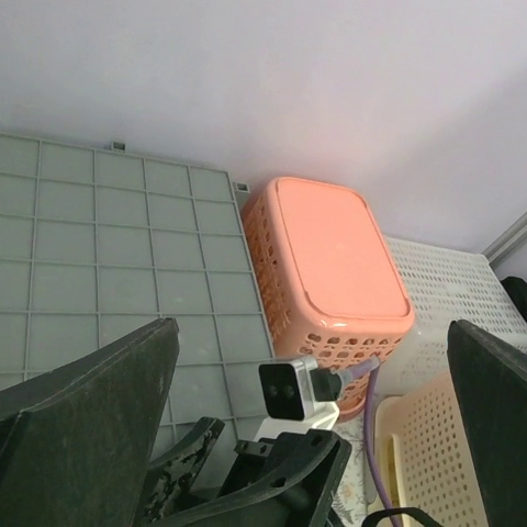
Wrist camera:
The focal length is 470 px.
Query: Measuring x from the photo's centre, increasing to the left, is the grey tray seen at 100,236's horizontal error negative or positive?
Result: Positive
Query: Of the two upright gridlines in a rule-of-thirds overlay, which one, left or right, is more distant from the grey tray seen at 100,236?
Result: Right
